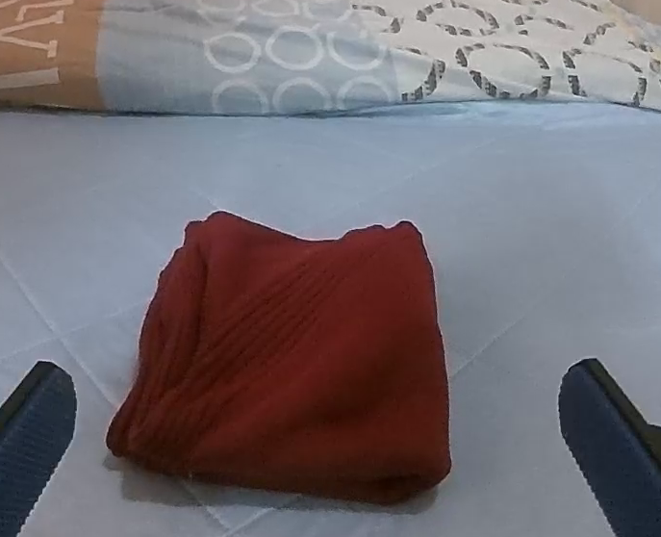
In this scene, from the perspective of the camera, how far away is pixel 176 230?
24.84 inches

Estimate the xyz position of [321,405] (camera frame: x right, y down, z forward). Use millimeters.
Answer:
(-5, 85, 364)

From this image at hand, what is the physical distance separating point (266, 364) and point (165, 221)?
0.310m

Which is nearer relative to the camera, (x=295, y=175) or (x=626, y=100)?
(x=295, y=175)

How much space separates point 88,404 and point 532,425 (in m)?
0.330

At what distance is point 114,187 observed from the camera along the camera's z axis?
0.708 m

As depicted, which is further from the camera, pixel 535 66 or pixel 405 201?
pixel 535 66

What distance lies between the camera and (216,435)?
34.8 centimetres

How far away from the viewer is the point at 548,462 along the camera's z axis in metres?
0.385

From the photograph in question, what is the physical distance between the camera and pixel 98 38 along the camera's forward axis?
901 millimetres

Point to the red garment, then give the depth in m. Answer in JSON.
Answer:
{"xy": [288, 355], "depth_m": 0.399}

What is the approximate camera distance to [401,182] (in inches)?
29.21

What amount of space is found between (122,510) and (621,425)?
33.3 cm

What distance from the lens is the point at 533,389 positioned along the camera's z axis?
447mm

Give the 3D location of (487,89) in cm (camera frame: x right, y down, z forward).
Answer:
(25.9, -28.9, 92.2)

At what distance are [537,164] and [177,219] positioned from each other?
0.492m

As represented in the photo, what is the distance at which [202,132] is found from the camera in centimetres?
86.5

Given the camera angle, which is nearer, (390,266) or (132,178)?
(390,266)
